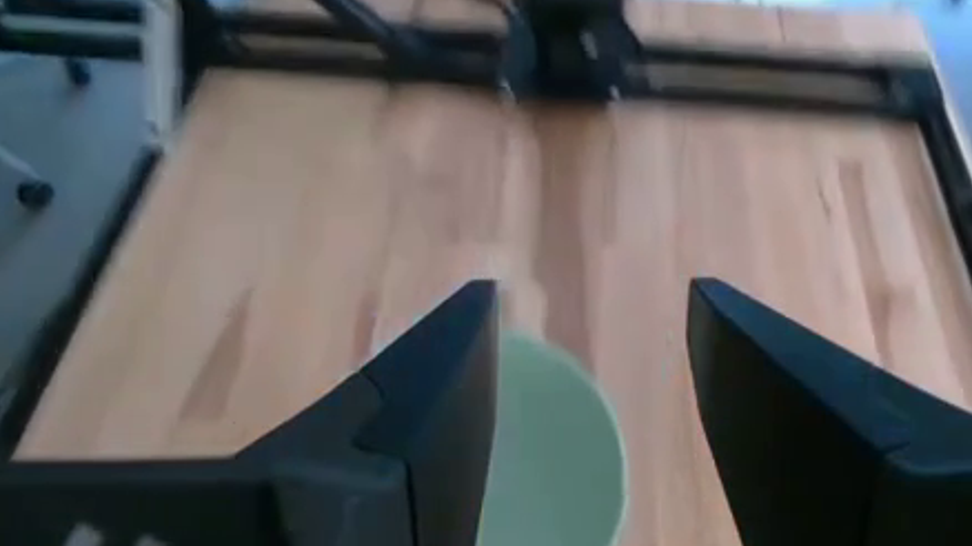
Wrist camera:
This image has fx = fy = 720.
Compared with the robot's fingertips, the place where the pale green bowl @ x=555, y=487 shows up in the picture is lower.
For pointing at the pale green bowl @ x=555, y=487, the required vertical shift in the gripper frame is down.
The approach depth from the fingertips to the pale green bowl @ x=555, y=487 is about 19.9 centimeters.
